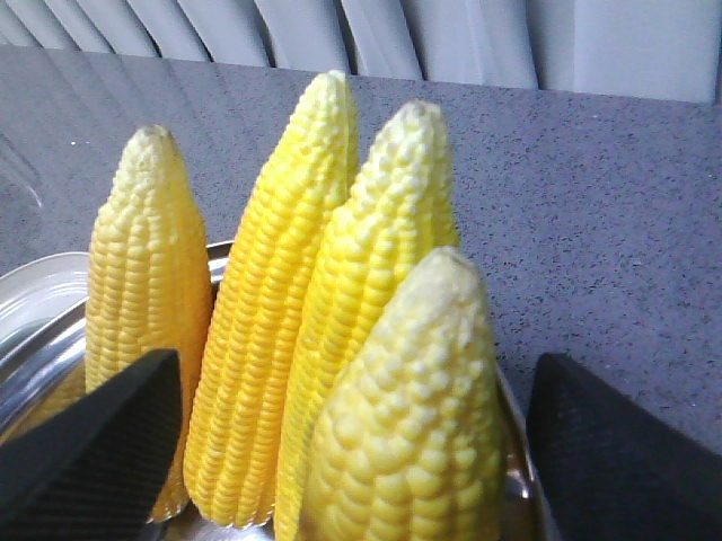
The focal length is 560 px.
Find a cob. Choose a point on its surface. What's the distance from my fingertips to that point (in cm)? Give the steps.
Where the fingertips would meet: at (359, 393), depth ≈ 12.0 cm
Cob: at (149, 278), depth ≈ 19.8 cm
Ahead = object depth - fingertip depth = 19.8 - 12.0 = 7.8 cm
Right of the fingertips ≈ -7.4 cm
Down from the fingertips ≈ -2.1 cm
Distance = √(ahead² + right² + down²) = √(7.8² + (-7.4)² + (-2.1)²) = 11.0 cm
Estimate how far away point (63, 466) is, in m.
0.074
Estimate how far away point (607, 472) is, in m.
0.090
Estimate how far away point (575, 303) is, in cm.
33.7
